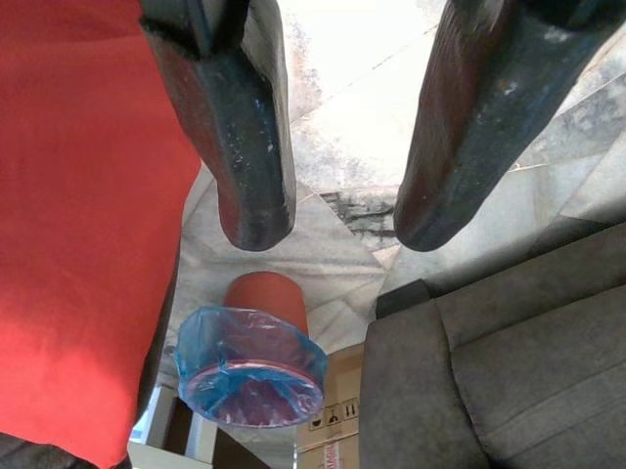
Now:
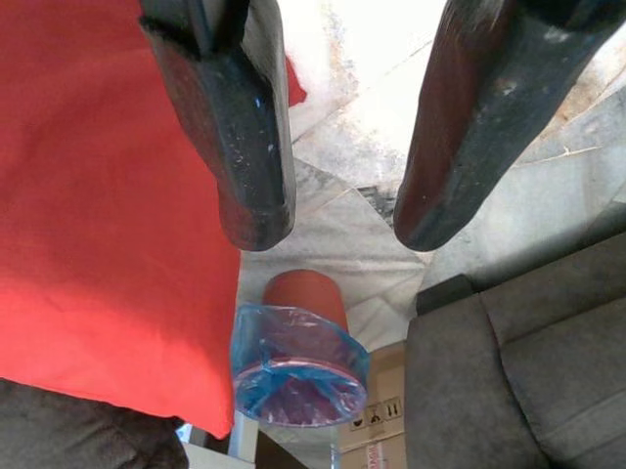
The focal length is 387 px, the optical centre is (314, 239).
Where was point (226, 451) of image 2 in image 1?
[183, 452]
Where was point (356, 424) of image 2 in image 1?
[315, 424]
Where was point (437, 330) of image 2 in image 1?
[394, 334]
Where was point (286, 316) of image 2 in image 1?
[245, 318]
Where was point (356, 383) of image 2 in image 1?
[312, 385]
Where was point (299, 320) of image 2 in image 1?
[258, 323]
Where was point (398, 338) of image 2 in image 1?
[357, 340]
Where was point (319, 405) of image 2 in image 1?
[277, 406]
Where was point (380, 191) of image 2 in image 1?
[342, 198]
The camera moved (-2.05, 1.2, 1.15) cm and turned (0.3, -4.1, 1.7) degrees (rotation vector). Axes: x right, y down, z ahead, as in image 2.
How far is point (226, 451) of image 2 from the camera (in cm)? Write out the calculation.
Match in image 1: (183, 452)
Lens distortion: small
Without the rotation = (183, 452) rotated by (-0.3, 4.1, -1.7) degrees = (219, 454)
Disparity in x = 219 - 226 = -7 px, too small to triangulate
Depth ≈ 90.5 cm
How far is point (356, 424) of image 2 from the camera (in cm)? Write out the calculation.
Match in image 1: (315, 424)
Lens distortion: small
Without the rotation = (315, 424) rotated by (-0.3, 4.1, -1.7) degrees = (348, 427)
Disparity in x = 348 - 356 = -8 px, too small to triangulate
Depth ≈ 100.4 cm
